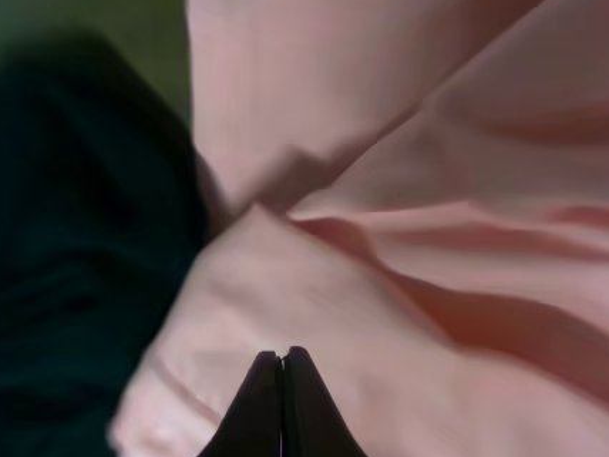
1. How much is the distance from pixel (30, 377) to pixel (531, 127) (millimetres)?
226 millimetres.
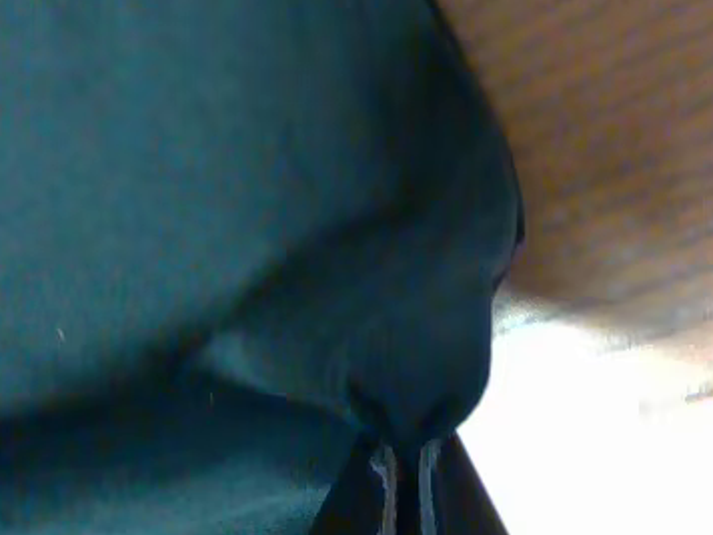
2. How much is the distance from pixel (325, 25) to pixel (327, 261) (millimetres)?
46 millimetres.
